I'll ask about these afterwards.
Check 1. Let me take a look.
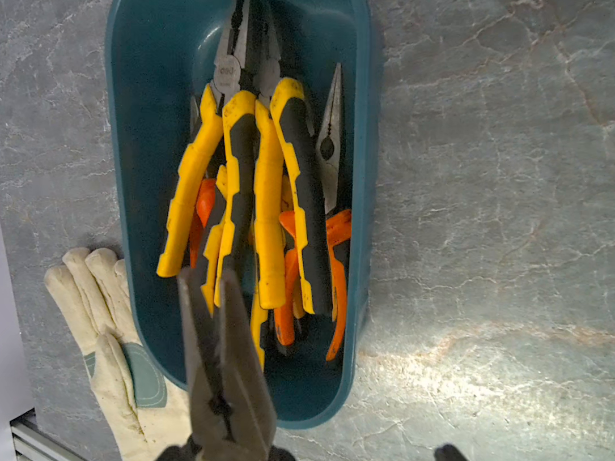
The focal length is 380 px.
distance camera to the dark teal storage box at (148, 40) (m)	0.244
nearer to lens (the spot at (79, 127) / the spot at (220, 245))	spot at (220, 245)
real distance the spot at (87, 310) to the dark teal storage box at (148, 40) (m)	0.259
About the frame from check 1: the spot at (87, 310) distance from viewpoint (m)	0.378
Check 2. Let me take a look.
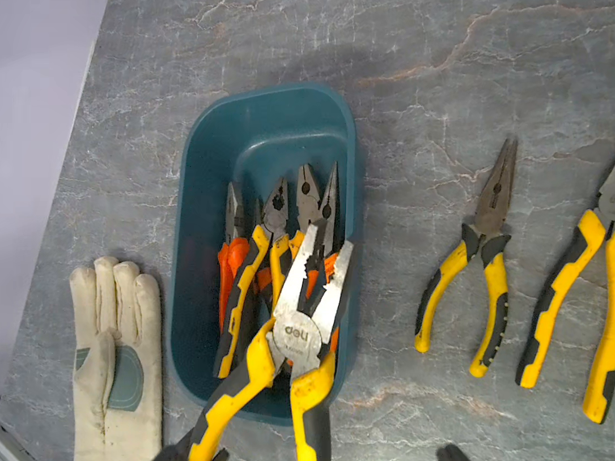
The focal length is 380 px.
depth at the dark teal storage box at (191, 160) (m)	0.347
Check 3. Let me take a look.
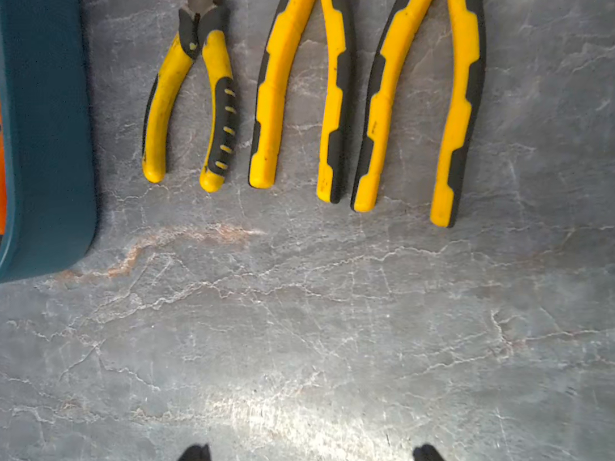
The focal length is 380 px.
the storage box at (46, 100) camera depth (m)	0.230
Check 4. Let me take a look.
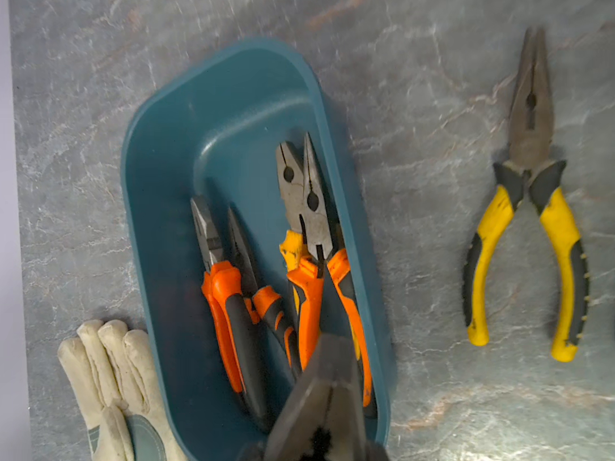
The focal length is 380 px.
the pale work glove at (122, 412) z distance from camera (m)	0.374
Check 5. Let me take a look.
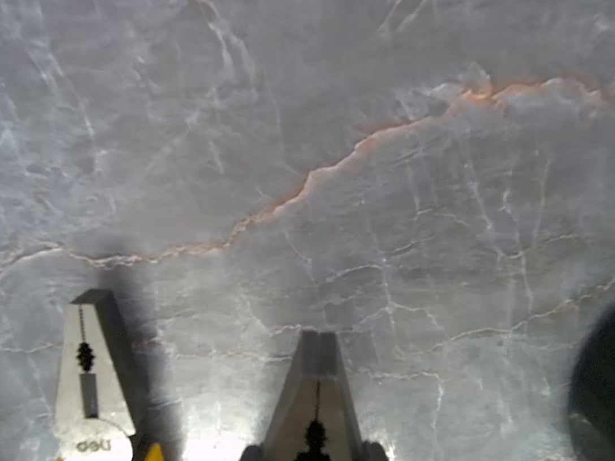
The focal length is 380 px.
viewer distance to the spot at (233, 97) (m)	0.114
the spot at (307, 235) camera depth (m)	0.121
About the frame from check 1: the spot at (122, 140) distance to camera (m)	0.242
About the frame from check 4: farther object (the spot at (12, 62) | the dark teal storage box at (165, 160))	spot at (12, 62)
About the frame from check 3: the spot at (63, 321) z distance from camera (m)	0.274
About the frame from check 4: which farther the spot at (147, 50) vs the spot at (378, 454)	spot at (147, 50)
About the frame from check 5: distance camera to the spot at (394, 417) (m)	0.133
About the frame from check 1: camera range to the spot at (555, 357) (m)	0.213
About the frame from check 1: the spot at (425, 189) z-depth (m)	0.229
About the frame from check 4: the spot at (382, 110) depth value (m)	0.255
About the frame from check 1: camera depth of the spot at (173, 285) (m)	0.272
